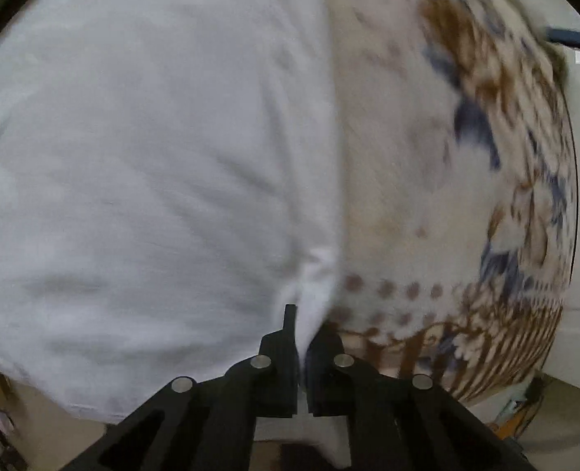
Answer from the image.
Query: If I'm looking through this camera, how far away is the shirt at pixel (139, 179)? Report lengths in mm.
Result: 93 millimeters
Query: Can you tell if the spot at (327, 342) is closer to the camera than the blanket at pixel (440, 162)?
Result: yes
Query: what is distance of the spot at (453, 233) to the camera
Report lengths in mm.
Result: 127 millimeters
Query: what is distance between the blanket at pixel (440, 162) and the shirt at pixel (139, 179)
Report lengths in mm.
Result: 147 millimeters
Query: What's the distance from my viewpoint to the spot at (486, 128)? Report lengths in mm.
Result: 115 millimeters
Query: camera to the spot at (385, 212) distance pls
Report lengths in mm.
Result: 116 millimeters
